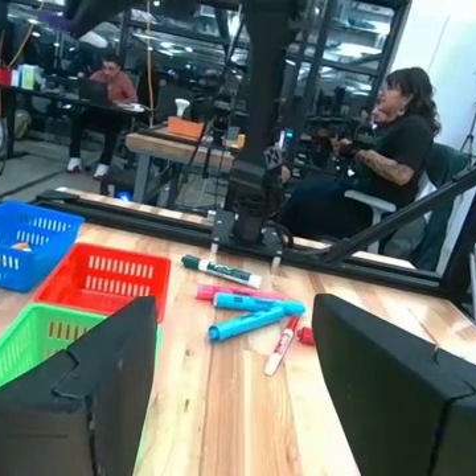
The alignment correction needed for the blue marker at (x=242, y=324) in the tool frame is 0.04m right and 0.20m down.
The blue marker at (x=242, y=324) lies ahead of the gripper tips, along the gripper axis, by 0.33m.
